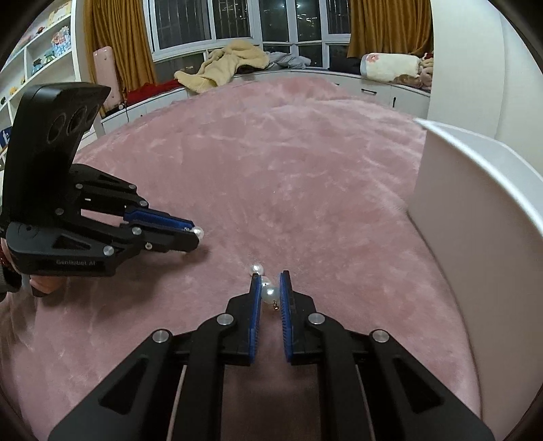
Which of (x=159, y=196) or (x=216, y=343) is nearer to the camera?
(x=216, y=343)

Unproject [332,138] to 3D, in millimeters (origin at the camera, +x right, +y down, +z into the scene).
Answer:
(94, -136, 298)

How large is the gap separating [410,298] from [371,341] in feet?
0.26

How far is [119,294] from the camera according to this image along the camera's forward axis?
0.14 m

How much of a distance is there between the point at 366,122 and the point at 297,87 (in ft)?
0.88

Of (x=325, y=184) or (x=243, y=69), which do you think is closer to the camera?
(x=325, y=184)

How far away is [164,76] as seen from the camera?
1.47 m

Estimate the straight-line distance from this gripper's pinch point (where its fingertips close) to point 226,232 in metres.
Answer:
0.07

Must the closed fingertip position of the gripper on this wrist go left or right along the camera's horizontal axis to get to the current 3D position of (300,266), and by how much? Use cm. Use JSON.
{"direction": "right", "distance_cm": 2.0}

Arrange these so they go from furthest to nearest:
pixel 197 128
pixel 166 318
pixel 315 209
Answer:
pixel 197 128 > pixel 315 209 > pixel 166 318

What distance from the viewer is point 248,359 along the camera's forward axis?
2.46 inches

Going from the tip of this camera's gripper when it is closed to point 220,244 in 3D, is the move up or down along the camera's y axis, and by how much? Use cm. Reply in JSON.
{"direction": "up", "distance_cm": 2.0}

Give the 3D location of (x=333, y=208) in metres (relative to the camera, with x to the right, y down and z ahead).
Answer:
(0.057, -0.015, 0.188)

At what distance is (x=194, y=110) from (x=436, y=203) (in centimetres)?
46.2

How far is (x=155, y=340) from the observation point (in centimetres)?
5.9

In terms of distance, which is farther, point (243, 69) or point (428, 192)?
point (243, 69)

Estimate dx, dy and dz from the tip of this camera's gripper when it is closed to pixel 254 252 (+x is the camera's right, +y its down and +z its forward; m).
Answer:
(-0.015, -0.015, 0.037)

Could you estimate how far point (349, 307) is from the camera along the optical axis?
0.12 metres

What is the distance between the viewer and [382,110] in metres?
0.45

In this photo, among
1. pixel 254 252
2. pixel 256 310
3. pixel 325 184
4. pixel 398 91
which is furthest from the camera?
pixel 398 91

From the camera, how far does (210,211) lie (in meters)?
0.20

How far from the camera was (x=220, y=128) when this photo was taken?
334 mm

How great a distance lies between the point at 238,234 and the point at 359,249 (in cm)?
10.2

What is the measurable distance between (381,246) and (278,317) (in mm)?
98

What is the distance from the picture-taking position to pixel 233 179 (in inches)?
9.23

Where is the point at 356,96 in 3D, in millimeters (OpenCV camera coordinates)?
(266, -408, 530)

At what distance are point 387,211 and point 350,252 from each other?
0.07 metres
